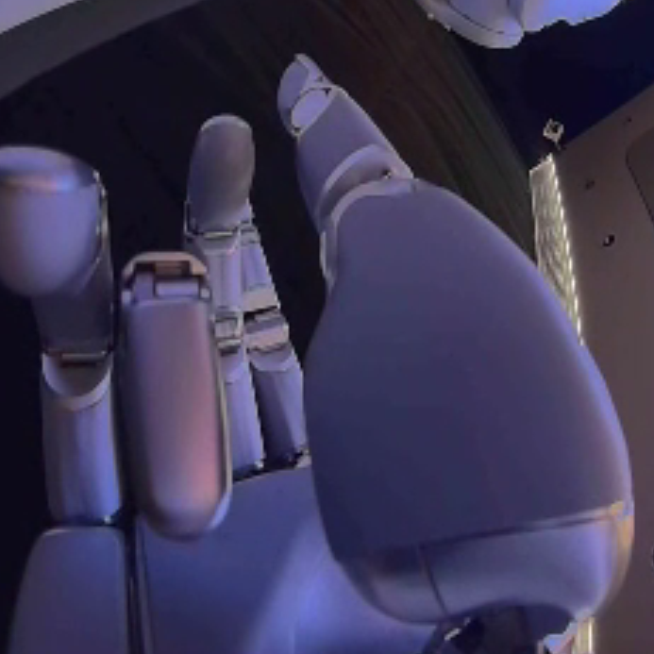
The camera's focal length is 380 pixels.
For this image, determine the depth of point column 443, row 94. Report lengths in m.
1.90
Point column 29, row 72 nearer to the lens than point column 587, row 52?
Yes.
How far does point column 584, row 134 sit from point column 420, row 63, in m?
1.49
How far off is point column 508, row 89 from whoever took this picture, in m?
2.40
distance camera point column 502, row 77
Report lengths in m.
2.38
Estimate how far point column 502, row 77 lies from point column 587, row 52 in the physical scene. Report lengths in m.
0.66
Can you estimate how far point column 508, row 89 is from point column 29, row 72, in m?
2.96
